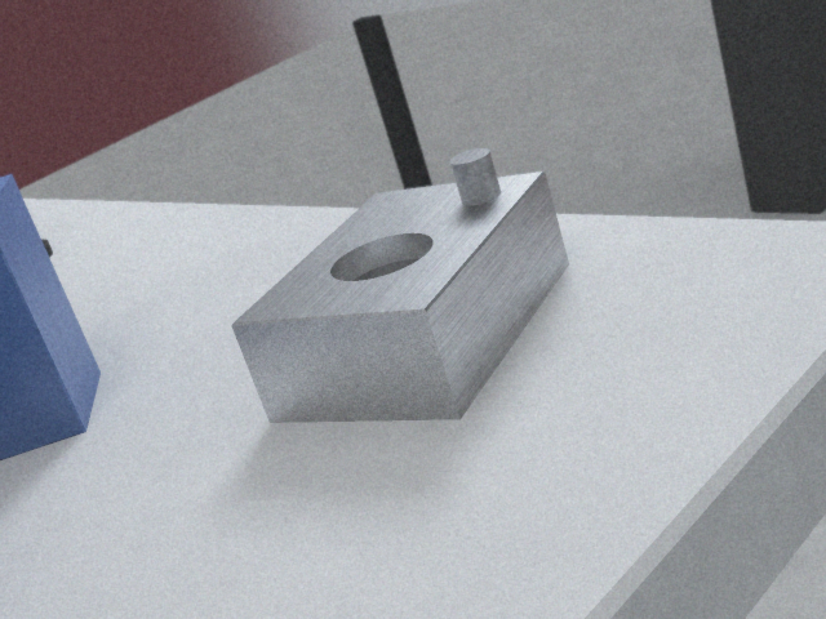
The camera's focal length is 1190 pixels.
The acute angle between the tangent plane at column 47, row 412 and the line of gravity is 0 deg.
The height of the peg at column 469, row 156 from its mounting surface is 1.1 cm.
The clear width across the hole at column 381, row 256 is 2.4 cm.
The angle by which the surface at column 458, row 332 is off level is 90 deg.
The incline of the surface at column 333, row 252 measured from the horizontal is 0 deg.
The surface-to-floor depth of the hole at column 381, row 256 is 0.7 cm.
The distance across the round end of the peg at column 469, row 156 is 1.0 cm.
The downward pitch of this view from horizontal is 23 deg.
